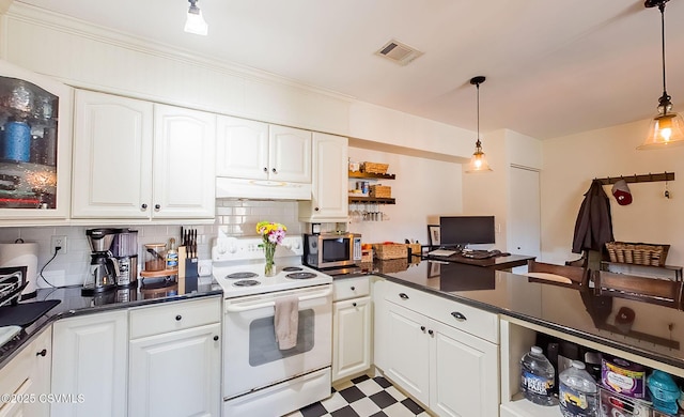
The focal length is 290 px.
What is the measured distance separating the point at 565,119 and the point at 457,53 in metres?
2.14

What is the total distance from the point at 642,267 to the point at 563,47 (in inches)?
114

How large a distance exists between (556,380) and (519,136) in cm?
322

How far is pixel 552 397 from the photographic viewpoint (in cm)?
132

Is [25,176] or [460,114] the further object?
[460,114]

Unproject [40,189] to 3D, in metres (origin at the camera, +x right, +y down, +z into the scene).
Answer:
(-1.61, -0.10, 1.52)

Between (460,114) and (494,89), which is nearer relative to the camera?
(494,89)

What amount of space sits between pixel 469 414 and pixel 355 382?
998mm

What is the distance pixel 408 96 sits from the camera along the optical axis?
264cm

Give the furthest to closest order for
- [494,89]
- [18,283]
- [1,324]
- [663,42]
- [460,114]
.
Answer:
[460,114] → [494,89] → [663,42] → [18,283] → [1,324]

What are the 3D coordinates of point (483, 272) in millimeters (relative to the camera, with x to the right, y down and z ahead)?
(1139, 511, 2293)

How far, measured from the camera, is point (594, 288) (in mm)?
1799

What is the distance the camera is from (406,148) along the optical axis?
3125 mm

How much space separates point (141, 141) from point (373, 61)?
1.64 metres

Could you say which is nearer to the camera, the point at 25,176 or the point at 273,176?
the point at 25,176

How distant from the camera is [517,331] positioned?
1.42m

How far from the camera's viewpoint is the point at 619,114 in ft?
9.96

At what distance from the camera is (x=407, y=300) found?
202 centimetres

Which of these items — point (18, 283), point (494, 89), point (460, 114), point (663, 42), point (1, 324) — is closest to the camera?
point (1, 324)

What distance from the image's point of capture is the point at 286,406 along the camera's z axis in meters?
1.93

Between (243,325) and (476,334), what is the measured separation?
1360 mm

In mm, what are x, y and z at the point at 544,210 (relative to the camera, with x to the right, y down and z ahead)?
(2872, 23, 4043)

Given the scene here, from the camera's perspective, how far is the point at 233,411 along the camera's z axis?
5.78 ft
